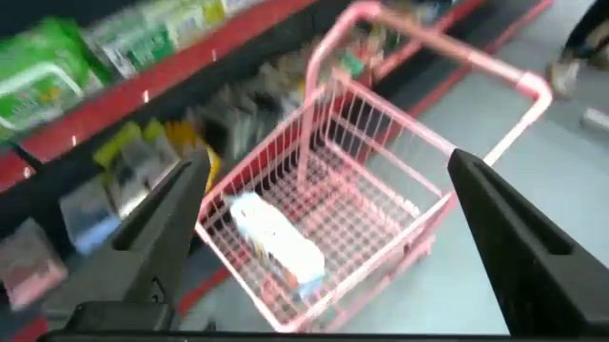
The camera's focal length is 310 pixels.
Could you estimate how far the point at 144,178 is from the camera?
Roughly 0.89 meters
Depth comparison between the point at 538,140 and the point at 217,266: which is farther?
The point at 538,140
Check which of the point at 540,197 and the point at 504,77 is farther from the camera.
The point at 540,197
